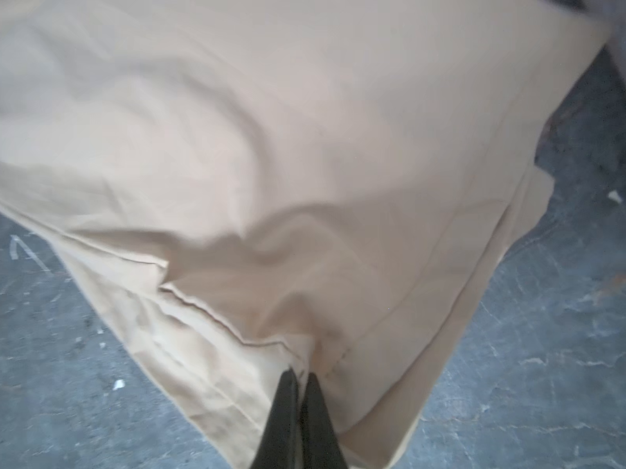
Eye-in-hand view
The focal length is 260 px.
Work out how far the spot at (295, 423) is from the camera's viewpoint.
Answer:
It's about 72 millimeters away.
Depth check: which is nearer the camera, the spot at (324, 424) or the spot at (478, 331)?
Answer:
The spot at (324, 424) is closest.
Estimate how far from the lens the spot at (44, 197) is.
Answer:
It's about 199 millimeters away.
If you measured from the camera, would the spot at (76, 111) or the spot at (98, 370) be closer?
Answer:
It looks like the spot at (76, 111) is nearer.
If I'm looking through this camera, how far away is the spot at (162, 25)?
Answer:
179 millimeters, roughly.
